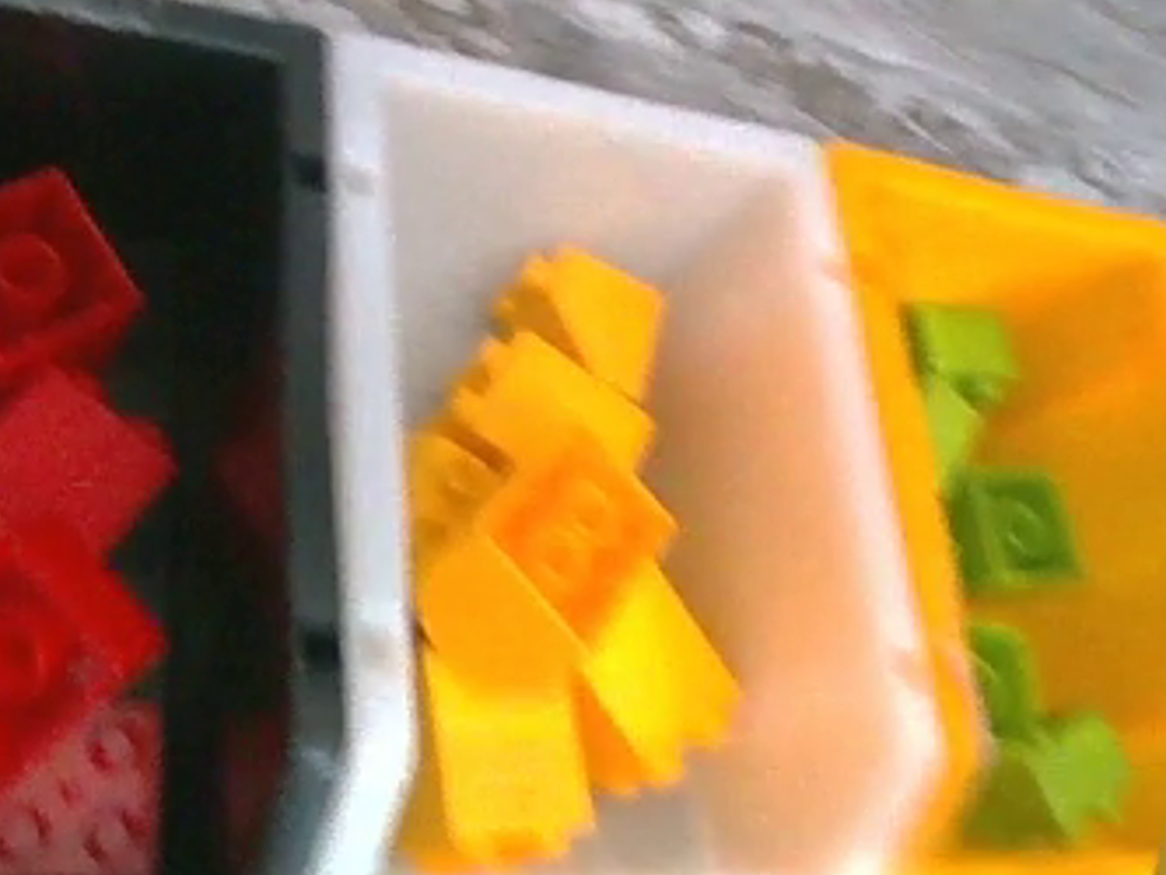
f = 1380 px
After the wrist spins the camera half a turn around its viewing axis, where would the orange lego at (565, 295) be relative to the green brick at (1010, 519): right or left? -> right
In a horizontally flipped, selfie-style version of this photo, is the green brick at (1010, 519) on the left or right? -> left
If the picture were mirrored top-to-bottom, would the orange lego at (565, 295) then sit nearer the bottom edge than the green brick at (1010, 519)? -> yes
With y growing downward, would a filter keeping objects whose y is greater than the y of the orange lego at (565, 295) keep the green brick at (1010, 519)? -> yes
